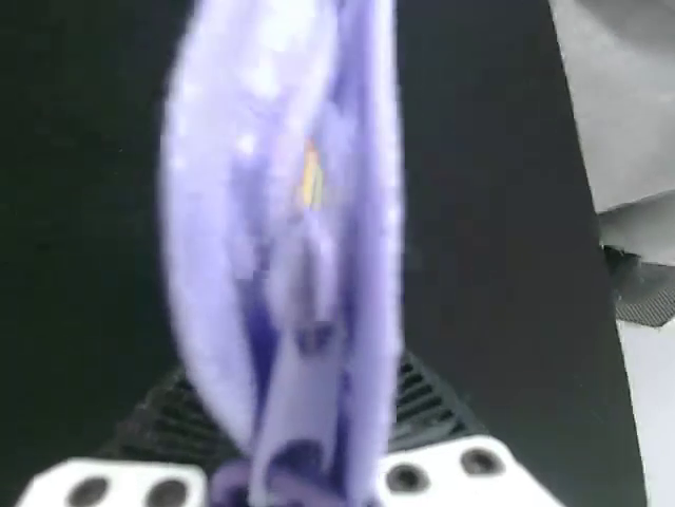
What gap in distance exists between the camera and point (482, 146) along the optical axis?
322mm

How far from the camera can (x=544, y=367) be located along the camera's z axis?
36.2 centimetres

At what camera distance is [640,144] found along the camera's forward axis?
0.372 m

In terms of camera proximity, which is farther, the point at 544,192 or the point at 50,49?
the point at 544,192

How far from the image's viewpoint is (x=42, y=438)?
21.6 centimetres

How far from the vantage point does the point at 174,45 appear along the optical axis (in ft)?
0.759

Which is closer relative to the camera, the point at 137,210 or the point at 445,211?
the point at 137,210

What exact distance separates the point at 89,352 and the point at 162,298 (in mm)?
40

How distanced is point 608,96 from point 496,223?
0.142 meters

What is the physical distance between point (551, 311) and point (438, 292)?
0.109m

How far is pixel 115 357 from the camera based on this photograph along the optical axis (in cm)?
22.8

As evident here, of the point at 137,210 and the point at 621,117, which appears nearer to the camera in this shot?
the point at 137,210

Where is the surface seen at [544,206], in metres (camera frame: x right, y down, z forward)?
(0.156, -0.031, 0.352)

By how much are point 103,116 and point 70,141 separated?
0.018m

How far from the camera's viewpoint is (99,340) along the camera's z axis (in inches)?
8.84

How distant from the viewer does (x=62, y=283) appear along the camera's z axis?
0.709 feet

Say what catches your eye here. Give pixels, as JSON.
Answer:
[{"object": "pouch", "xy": [280, 233]}]

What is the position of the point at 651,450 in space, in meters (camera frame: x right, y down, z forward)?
(0.448, 0.282, 0.668)
